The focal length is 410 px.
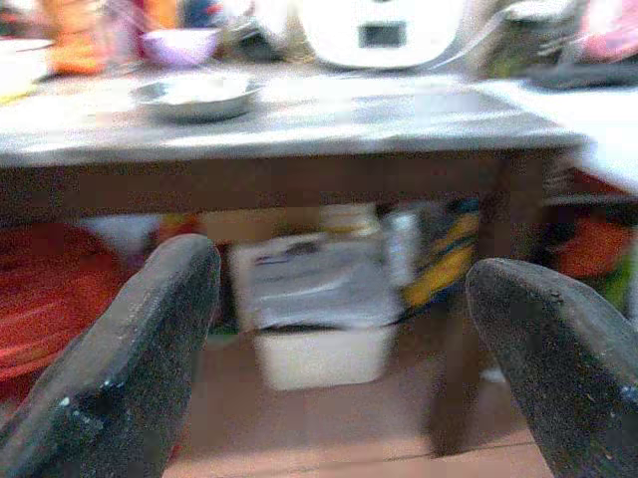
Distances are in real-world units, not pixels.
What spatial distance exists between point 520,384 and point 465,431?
877 mm

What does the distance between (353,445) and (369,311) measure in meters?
0.30

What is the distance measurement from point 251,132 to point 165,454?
40.0cm

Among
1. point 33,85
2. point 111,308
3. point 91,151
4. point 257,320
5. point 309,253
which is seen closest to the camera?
point 111,308

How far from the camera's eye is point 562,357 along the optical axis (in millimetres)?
70

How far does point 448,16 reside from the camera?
78.1cm

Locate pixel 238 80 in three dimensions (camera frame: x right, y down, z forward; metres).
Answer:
(-0.115, -0.215, 0.555)

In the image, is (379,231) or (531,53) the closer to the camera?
(531,53)

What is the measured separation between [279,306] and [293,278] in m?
0.09

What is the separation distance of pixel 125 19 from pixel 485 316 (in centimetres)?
84.0

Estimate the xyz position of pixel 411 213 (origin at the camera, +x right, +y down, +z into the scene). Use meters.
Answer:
(0.251, -0.069, 1.162)

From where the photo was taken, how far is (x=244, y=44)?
2.984 feet

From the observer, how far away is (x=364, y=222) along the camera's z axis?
110.4 cm

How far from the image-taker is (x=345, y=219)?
1080 millimetres

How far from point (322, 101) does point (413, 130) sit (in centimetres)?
17.8

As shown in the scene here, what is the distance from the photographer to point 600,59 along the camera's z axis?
747 millimetres

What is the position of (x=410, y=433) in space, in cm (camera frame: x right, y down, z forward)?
(19.8, 44.6, 92.1)

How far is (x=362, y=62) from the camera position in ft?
2.51

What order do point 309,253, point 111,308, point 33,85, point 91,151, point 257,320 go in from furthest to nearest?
1. point 309,253
2. point 257,320
3. point 33,85
4. point 91,151
5. point 111,308

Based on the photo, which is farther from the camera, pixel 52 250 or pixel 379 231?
pixel 379 231

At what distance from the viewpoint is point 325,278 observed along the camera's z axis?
95.2 cm

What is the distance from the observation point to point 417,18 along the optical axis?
2.556ft

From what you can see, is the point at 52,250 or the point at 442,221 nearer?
the point at 52,250
